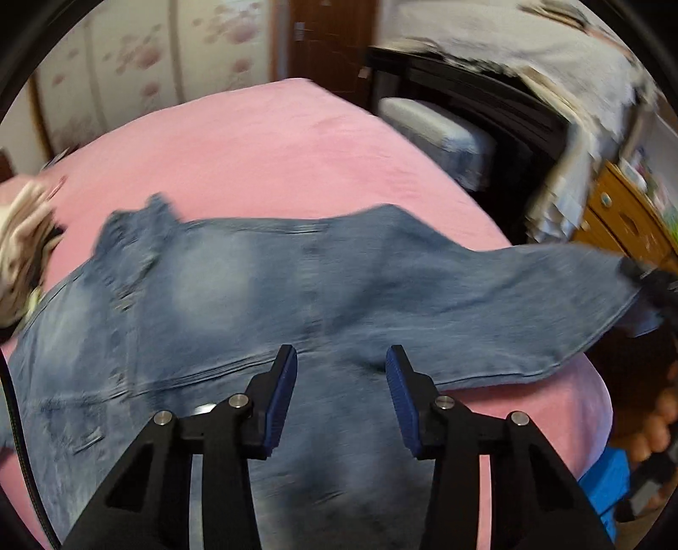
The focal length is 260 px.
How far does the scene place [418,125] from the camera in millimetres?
1004

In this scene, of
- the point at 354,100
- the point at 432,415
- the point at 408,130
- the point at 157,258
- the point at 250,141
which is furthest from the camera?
the point at 354,100

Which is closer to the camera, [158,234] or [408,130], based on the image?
[158,234]

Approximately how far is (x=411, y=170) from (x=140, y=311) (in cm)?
47.1

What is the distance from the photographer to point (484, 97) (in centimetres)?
73.2

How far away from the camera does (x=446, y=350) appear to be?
0.22 meters

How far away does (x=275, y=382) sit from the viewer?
8.4cm

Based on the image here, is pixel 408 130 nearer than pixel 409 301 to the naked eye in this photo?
No

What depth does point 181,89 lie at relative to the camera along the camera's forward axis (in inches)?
47.54

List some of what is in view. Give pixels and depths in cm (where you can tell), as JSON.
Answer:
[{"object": "wooden dresser", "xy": [627, 220]}, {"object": "pink bed", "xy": [254, 144], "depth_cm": 48.0}, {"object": "covered stool", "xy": [437, 131], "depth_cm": 92.4}, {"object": "blue denim jacket", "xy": [263, 292], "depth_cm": 26.4}]

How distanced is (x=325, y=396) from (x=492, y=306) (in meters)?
0.20

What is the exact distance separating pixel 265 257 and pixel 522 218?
932 millimetres

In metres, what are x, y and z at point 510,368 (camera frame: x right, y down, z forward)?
(0.153, 0.072, 0.188)

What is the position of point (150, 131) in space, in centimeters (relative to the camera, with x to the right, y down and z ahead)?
(-68.5, -56.7, 64.5)

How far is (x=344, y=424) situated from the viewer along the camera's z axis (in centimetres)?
19.7

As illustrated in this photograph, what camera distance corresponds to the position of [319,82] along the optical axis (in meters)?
2.03

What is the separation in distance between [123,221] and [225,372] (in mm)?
307

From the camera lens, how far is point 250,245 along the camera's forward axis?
0.30m
